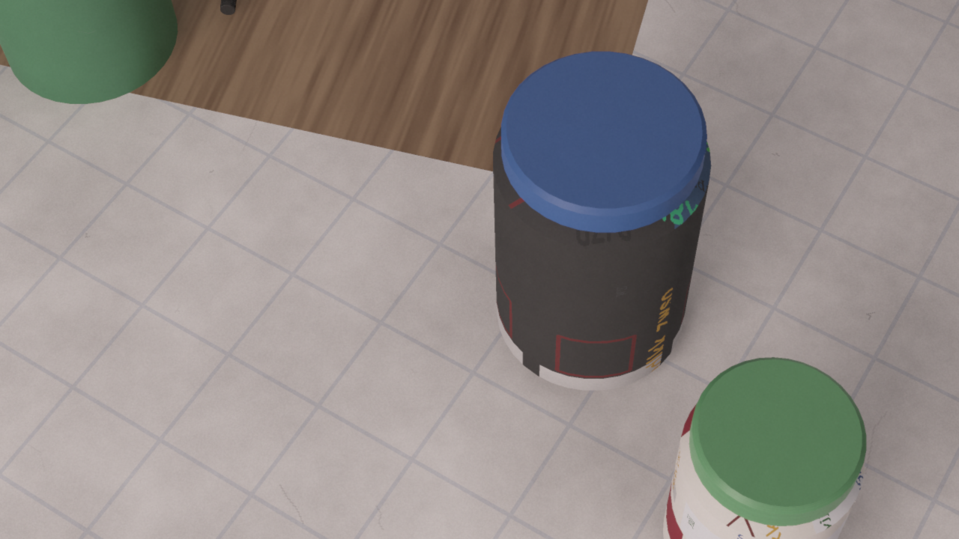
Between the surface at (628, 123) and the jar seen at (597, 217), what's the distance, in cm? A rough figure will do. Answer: 4 centimetres
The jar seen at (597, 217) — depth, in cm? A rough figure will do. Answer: 56 centimetres
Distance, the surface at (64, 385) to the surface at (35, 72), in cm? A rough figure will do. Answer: 17 centimetres
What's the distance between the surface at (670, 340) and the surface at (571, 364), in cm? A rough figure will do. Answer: 5 centimetres
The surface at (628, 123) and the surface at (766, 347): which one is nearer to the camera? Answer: the surface at (628, 123)
